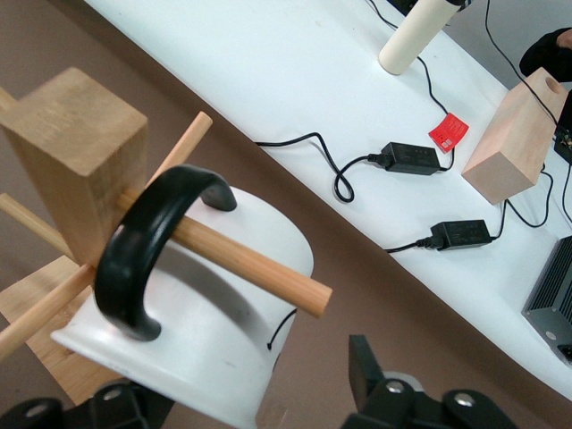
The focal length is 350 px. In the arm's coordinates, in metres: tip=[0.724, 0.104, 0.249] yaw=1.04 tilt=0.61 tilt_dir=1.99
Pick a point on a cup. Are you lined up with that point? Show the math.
Cup: at (197, 313)
Going straight down, the gripper lands at: (267, 349)
Offset right in the image: about -0.038 m
Offset up in the image: about 0.010 m
Image right, in the arm's axes = (cos(yaw), sin(yaw)) = (cos(1.04), sin(1.04)) = (0.506, 0.862)
Image up, in the arm's axes = (-sin(yaw), cos(yaw)) = (-0.862, 0.506)
Move = offset right * image right + offset up * image up = -0.038 * (0.506, 0.862) + 0.010 * (-0.862, 0.506) = (-0.028, -0.028) m
Goal = tip + move = (0.724, 0.104) + (-0.028, -0.028) = (0.696, 0.076) m
Length of the move = sqrt((-0.028)^2 + (-0.028)^2) = 0.040 m
Lined up (within 0.02 m)? 0.040 >= 0.02, so no
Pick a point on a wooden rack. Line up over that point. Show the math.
Wooden rack: at (77, 134)
Going straight down, the gripper lands at: (267, 349)
Offset right in the image: about -0.078 m
Offset up in the image: about 0.049 m
Image right, in the arm's axes = (cos(yaw), sin(yaw)) = (cos(1.04), sin(1.04)) = (0.506, 0.862)
Image up, in the arm's axes = (-sin(yaw), cos(yaw)) = (-0.862, 0.506)
Move = offset right * image right + offset up * image up = -0.078 * (0.506, 0.862) + 0.049 * (-0.862, 0.506) = (-0.082, -0.042) m
Goal = tip + move = (0.724, 0.104) + (-0.082, -0.042) = (0.642, 0.062) m
Length of the move = sqrt((-0.082)^2 + (-0.042)^2) = 0.092 m
Lined up before moving (within 0.02 m)? 0.092 >= 0.02, so no
